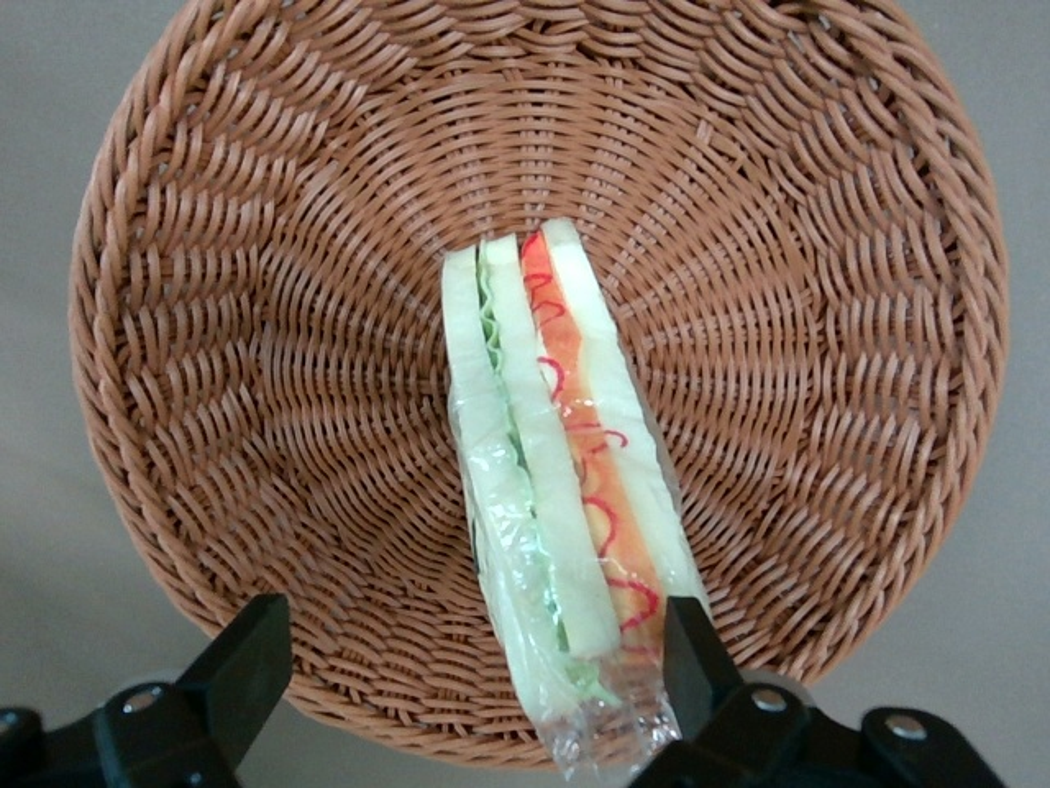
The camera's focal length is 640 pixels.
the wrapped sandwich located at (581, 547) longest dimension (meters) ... 0.15
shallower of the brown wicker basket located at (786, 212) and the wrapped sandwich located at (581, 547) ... wrapped sandwich
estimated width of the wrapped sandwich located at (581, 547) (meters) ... 0.05
